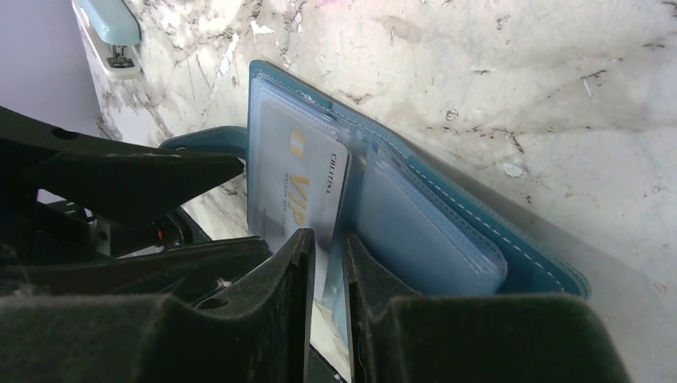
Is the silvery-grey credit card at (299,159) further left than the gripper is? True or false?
True
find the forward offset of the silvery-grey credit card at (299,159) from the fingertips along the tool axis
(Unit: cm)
2.4 cm
